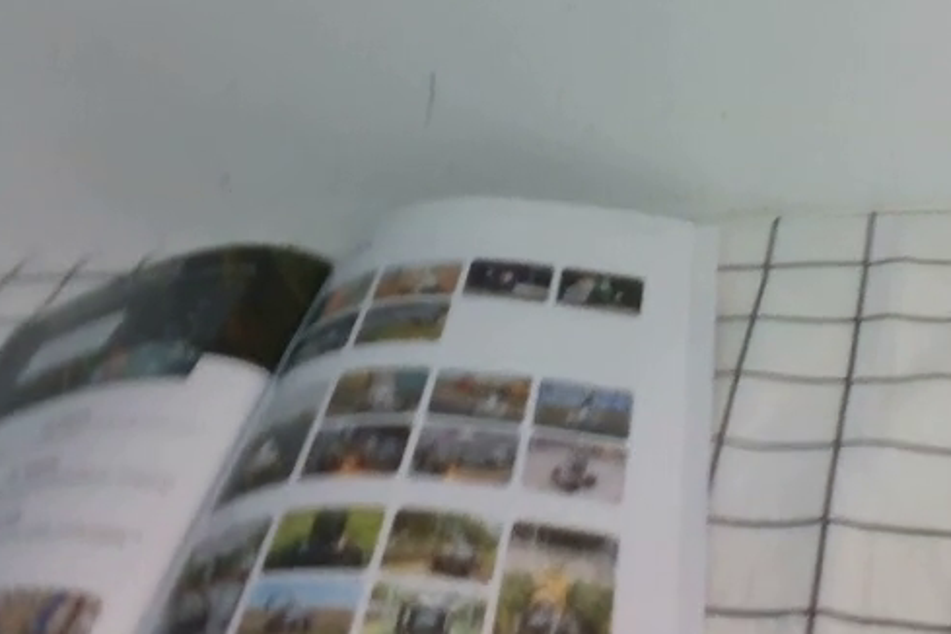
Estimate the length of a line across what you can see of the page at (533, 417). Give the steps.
True size ~ 18.7 cm
Endpoints: (259, 417), (708, 417)
Size in the image = 708 - 259 = 449 px
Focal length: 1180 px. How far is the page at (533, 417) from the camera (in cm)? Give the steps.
Distance from the camera = focal length * true size / size in the image = 1180 * 18.7 / 449 = 49.1 cm
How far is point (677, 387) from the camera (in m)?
0.50
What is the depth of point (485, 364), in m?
0.50
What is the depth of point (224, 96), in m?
0.63
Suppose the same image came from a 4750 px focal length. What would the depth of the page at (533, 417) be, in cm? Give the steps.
Distance from the camera = focal length * true size / size in the image = 4750 * 18.7 / 449 = 197.8 cm
